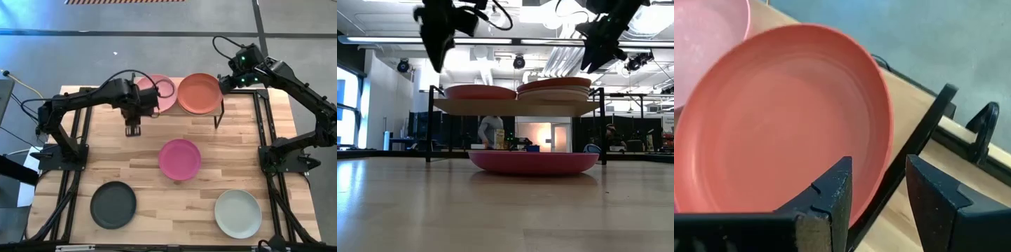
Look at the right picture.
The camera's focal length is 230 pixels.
Query: what sideways move puts the gripper in line with the terracotta orange plate near <781, 126>?
1) 0.081 m to the left
2) 0.081 m to the right
Result: 1
